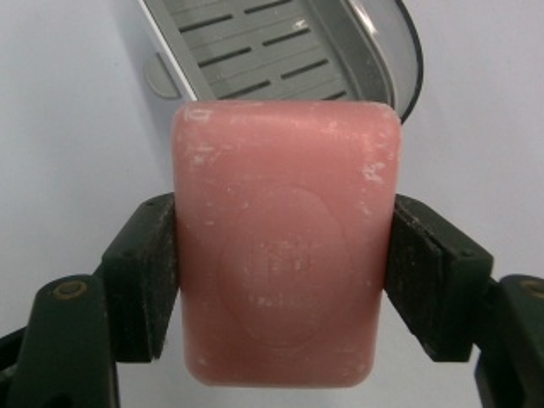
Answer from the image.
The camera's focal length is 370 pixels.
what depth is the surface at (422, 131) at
19.4 centimeters
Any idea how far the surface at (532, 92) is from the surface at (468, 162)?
5.4 centimeters
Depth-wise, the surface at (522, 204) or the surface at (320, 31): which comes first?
the surface at (320, 31)
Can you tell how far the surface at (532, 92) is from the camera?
20.4 centimeters
